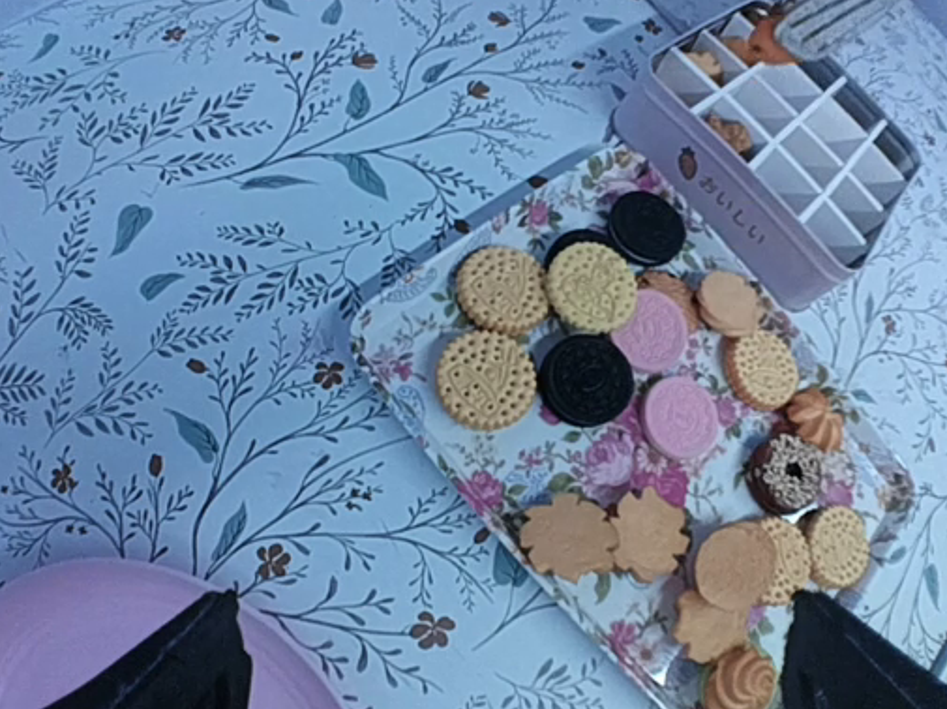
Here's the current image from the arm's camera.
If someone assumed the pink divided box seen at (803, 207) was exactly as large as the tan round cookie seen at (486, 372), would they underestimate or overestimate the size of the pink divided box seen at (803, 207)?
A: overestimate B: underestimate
B
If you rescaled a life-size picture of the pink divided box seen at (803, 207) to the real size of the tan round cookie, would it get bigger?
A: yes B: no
B
